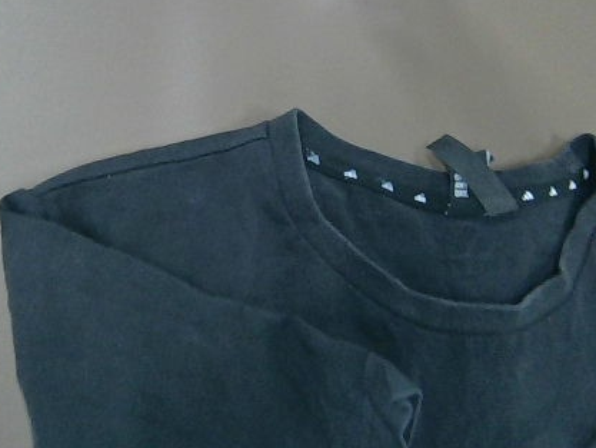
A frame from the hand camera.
Measured from the camera, the surface at x=169, y=62 is 337 mm away.
The distance of the surface at x=526, y=118 from the surface at x=169, y=62 is about 215 mm.
Along the camera's viewing axis, the surface at x=330, y=431 is 289 mm out.
The depth of the surface at x=77, y=218 is 285 mm.
The straight-line distance between the surface at x=569, y=434 and the surface at x=330, y=431 is 129 mm.
The vector from the surface at x=77, y=218 to the surface at x=115, y=63 has a length of 88 mm.
From the camera's viewpoint, the closer of the surface at x=526, y=118 and the surface at x=115, y=63 is the surface at x=115, y=63.
